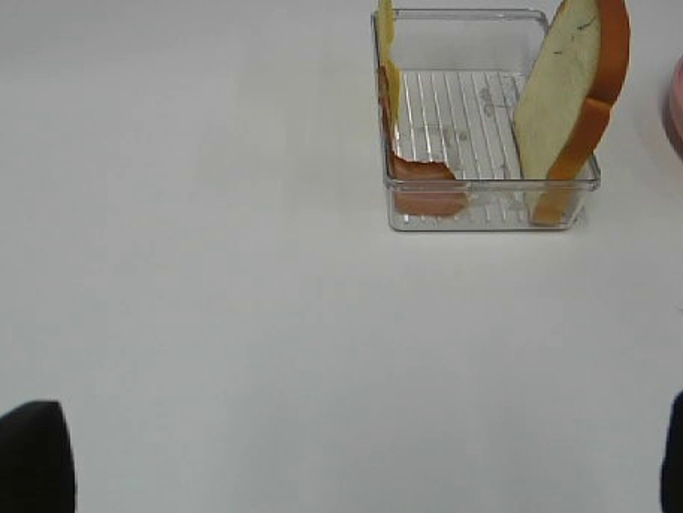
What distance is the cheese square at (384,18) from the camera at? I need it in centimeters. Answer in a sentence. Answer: Along the camera's viewing axis, the cheese square at (384,18) is 51.9 centimeters out.
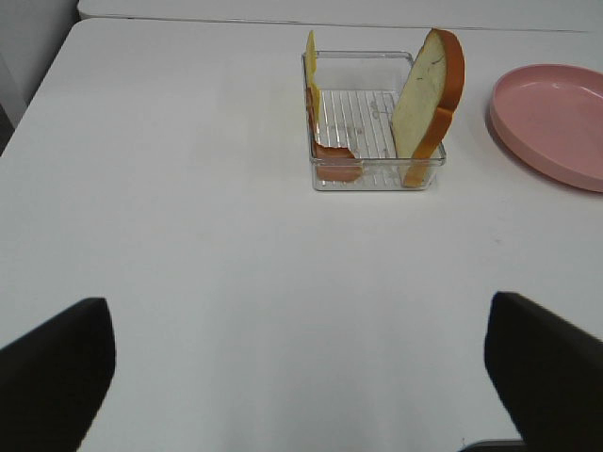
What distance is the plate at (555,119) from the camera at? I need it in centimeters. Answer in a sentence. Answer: Along the camera's viewing axis, the plate at (555,119) is 56.8 centimeters out.
